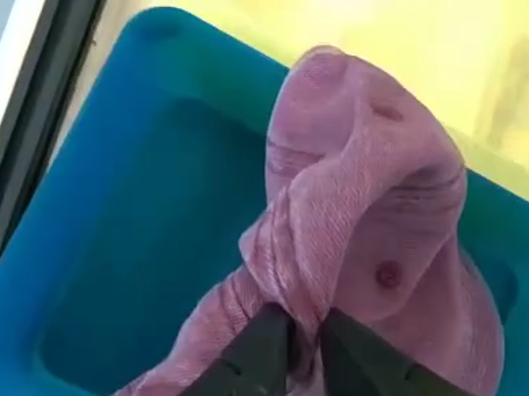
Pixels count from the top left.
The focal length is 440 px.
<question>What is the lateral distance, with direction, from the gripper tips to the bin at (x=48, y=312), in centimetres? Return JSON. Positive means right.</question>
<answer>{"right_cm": -12.2}</answer>
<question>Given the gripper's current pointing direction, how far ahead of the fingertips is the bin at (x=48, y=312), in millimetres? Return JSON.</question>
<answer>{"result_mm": 100}</answer>
